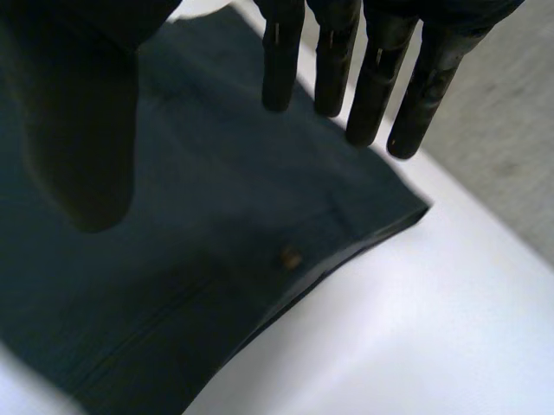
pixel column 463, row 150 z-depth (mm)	613
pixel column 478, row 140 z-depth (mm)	593
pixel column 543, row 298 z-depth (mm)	439
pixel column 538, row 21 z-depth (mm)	512
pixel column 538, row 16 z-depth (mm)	512
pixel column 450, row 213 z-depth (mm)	492
